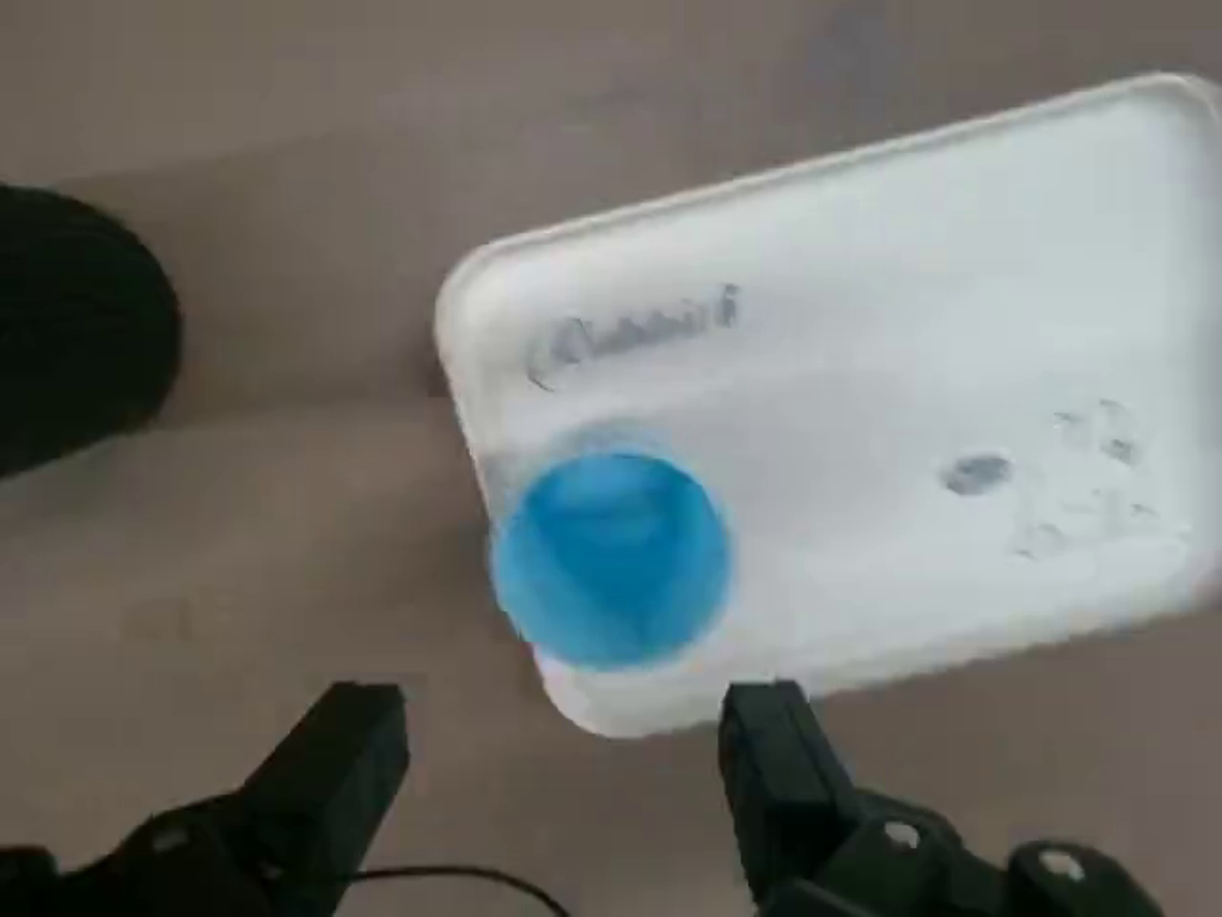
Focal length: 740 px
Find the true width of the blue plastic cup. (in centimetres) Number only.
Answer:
7.6
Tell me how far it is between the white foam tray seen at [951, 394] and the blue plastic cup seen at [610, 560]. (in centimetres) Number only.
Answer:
16.3
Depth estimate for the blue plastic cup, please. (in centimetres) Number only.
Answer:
25.1
